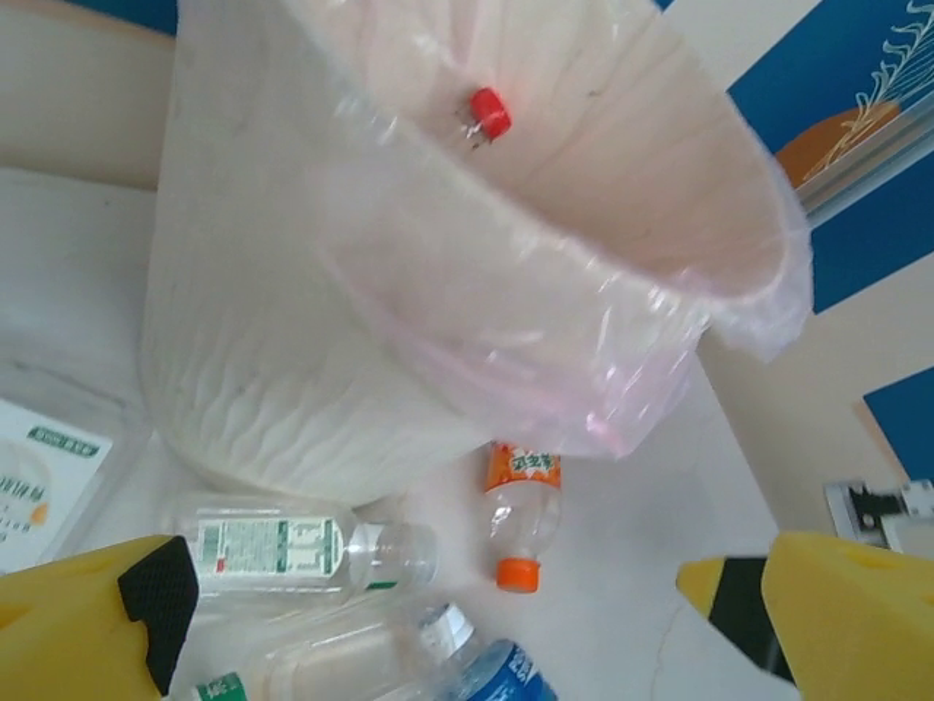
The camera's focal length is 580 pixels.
<question>For this image, determine the depth of the bin at (263, 322).</question>
<answer>Close to 20.2 centimetres.</answer>
<question>Does the green-labelled bottle at (292, 548) appear on the left or right relative to the tool tip?</question>
<answer>My answer: left.</answer>
<question>Compute the distance along the gripper's forward axis from the finger tips to the green-labelled bottle at (292, 548).</question>
<answer>About 15.7 centimetres, forward only.</answer>
<question>Should the TCP slide left or right to align with the bin at (263, 322)?</question>
<answer>Left, I think.</answer>
